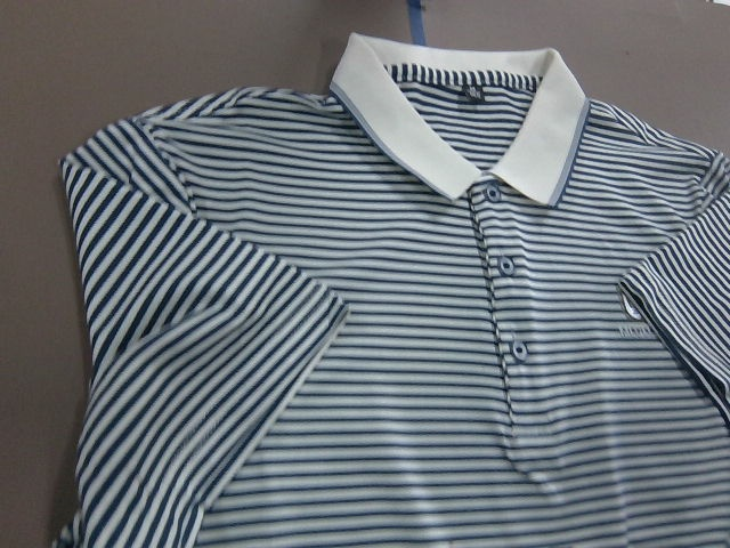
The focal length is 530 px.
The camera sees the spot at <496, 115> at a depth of 35.6 centimeters.
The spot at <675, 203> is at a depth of 38.5 centimeters.
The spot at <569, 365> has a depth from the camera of 30.5 centimeters.
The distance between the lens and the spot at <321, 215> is 29.1 centimeters.
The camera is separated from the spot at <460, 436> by 27.0 centimeters.
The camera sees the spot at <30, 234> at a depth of 24.6 centimeters.
